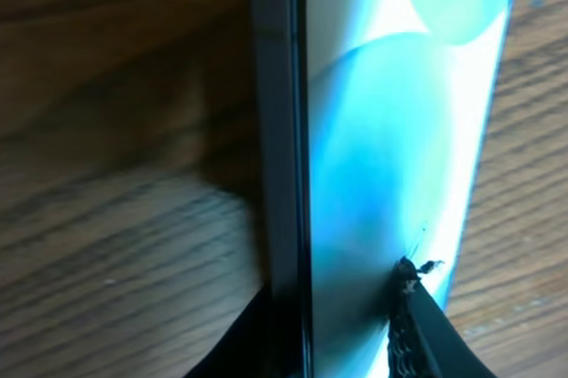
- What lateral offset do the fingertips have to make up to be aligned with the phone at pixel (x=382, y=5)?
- 0.4 inches right
